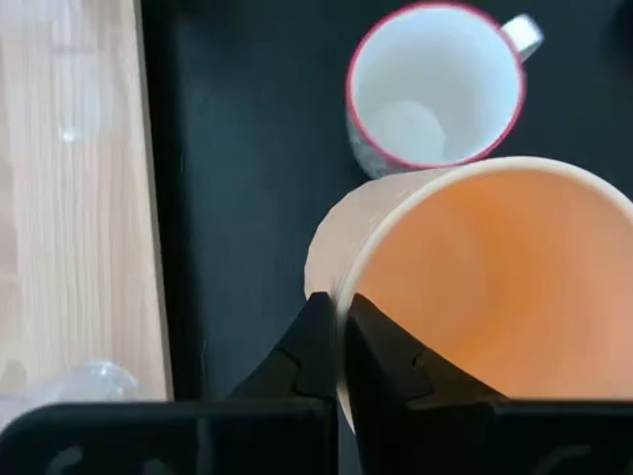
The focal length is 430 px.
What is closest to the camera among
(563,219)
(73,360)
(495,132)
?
(563,219)

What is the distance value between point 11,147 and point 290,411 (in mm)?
331

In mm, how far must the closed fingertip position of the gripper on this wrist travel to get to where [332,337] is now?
27

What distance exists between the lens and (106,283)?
0.272 m

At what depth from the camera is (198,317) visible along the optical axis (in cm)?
31.0

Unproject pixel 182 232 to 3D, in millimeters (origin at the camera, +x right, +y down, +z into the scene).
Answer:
(-101, -3, 316)

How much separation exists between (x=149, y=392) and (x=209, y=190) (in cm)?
14.6

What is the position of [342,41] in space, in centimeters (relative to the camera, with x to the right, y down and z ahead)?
(1.9, -14.6, 32.0)

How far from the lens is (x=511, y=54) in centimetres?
20.6

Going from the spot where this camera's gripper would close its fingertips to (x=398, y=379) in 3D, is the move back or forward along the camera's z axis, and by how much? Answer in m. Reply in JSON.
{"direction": "back", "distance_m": 0.046}

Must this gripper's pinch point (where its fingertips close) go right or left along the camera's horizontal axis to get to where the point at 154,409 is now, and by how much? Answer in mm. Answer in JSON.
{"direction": "left", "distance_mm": 19}

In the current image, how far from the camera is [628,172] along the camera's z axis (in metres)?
0.304

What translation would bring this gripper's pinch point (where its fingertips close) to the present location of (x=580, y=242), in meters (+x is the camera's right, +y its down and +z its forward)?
(0.067, -0.019, 0.009)

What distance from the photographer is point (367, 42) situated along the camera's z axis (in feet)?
0.690

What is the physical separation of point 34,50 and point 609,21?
0.405 m

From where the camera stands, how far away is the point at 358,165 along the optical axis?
1.029 ft

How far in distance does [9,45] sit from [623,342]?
0.376 meters

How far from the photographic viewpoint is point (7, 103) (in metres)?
0.283

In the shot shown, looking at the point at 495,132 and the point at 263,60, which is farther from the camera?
the point at 263,60

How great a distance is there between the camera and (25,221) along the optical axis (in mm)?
277

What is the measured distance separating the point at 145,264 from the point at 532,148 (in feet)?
0.913

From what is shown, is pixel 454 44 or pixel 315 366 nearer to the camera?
pixel 315 366

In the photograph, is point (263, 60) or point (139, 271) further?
point (263, 60)

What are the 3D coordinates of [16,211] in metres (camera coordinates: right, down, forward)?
(-0.203, -0.017, 0.278)

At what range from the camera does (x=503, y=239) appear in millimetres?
147

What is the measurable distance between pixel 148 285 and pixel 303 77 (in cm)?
18.8

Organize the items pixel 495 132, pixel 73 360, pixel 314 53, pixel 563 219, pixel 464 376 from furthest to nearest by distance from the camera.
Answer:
pixel 314 53 > pixel 73 360 > pixel 495 132 > pixel 563 219 > pixel 464 376
